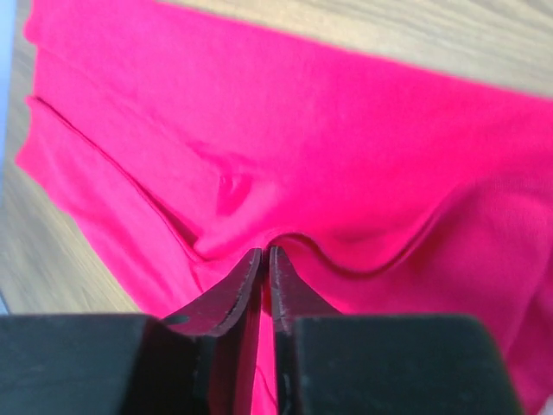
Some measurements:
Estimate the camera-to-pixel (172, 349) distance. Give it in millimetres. Roughly 35 mm.
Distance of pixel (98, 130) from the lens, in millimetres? Estimated at 366 mm.
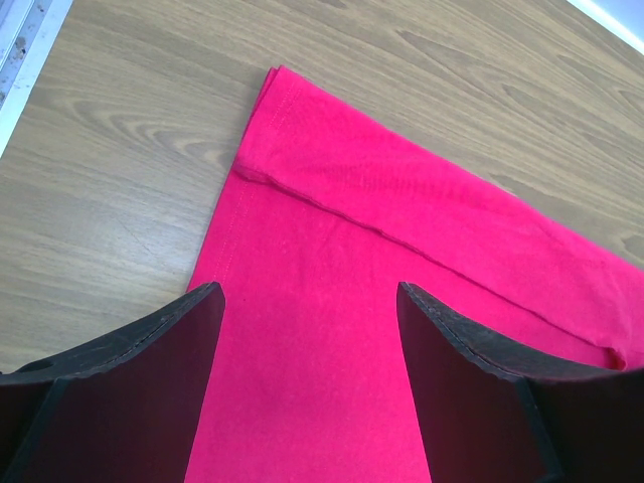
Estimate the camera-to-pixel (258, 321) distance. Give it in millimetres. Roughly 283 mm.
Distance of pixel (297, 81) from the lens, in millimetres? Estimated at 293 mm.
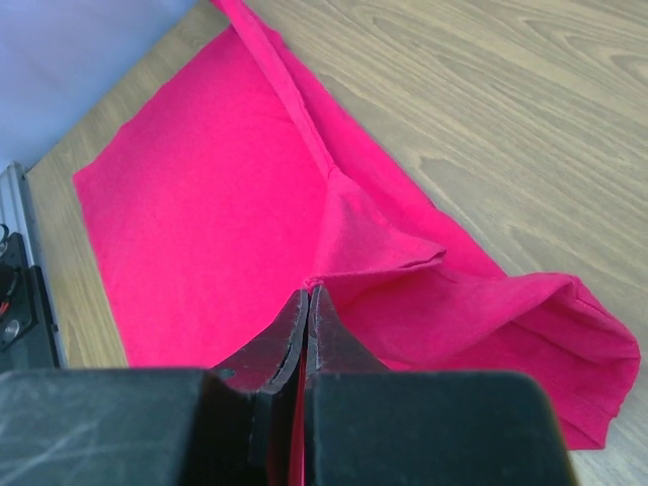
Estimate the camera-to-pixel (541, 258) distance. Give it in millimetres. Roughly 306 mm.
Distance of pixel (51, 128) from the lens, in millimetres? Estimated at 744 mm.
